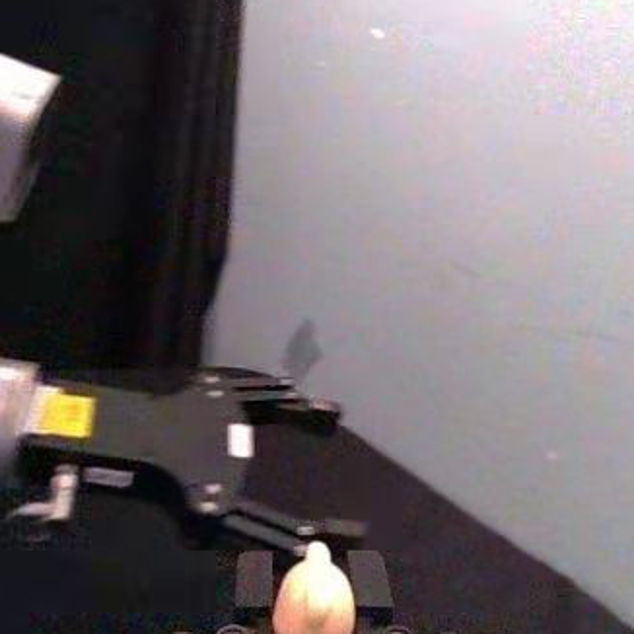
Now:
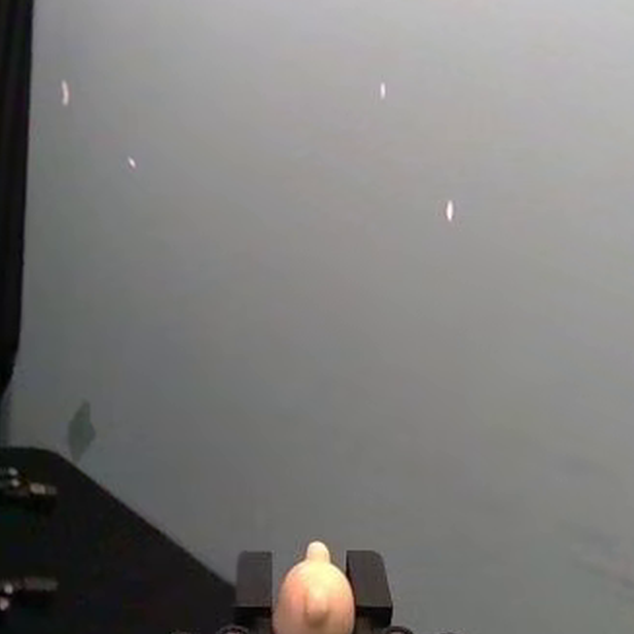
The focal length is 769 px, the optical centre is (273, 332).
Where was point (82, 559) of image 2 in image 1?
[323, 494]
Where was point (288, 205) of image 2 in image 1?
[613, 58]
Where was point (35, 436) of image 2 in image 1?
[246, 356]
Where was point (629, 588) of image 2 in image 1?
out of view
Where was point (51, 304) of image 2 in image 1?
[268, 210]
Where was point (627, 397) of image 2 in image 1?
out of view
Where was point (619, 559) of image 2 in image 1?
out of view
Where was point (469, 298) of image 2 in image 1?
out of view
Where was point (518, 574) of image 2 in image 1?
out of view
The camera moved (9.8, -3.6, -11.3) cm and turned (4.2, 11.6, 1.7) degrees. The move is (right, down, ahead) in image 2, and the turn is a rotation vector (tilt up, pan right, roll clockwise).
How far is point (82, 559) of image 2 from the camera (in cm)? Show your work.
Match in image 1: (323, 494)
Lens distortion: small
Corrected for the turn = (323, 494) rotated by (-4.2, -11.6, -1.7) degrees = (172, 556)
Parallax in x = 172 - 82 = 90 px
Pixels from centre = 172 - 273 = -101 px
Depth = (focal length * move right - pixels from centre * move ahead) / parallax = (769 * 9.8 - (-101) * (-11.3)) / 90 = (7536.2 - 1141.3) / 90 = 6394.9 / 90 = 71.1 cm
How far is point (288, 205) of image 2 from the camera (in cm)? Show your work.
Match in image 1: (613, 58)
Lens distortion: small
Corrected for the turn = (613, 58) rotated by (-4.2, -11.6, -1.7) degrees = (428, 128)
Parallax in x = 428 - 288 = 140 px
Pixels from centre = 428 - 273 = 155 px
Depth = (focal length * move right - pixels from centre * move ahead) / parallax = (769 * 9.8 - 155 * (-11.3)) / 140 = (7536.2 - (-1751.5)) / 140 = 9287.7 / 140 = 66.3 cm
